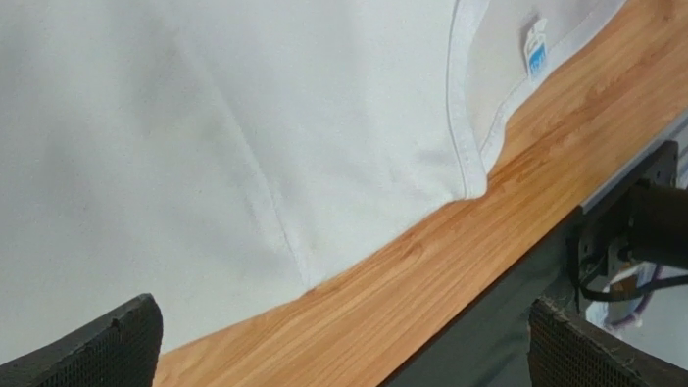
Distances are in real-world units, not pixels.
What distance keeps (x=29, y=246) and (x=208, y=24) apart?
9.0 cm

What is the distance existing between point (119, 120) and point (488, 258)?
247mm

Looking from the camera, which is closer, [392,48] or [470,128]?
[392,48]

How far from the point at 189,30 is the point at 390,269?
0.15 m

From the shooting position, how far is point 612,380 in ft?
0.33

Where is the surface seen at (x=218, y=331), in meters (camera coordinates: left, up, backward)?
(0.048, -0.053, -0.239)

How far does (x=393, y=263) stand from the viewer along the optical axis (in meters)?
0.31

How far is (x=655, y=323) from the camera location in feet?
2.09

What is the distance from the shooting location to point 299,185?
0.842 feet

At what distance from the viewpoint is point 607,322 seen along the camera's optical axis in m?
0.53

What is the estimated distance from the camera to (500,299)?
39.5 centimetres

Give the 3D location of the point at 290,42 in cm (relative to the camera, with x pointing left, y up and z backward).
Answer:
(2.0, 5.6, -24.2)

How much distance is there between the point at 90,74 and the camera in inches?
7.45

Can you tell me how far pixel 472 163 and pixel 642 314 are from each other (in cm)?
34.5

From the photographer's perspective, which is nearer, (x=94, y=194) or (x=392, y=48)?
(x=94, y=194)

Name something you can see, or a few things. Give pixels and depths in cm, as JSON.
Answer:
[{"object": "shirt", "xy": [152, 66], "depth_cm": 20.3}]

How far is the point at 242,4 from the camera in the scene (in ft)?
0.73

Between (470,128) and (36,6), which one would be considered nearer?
(36,6)
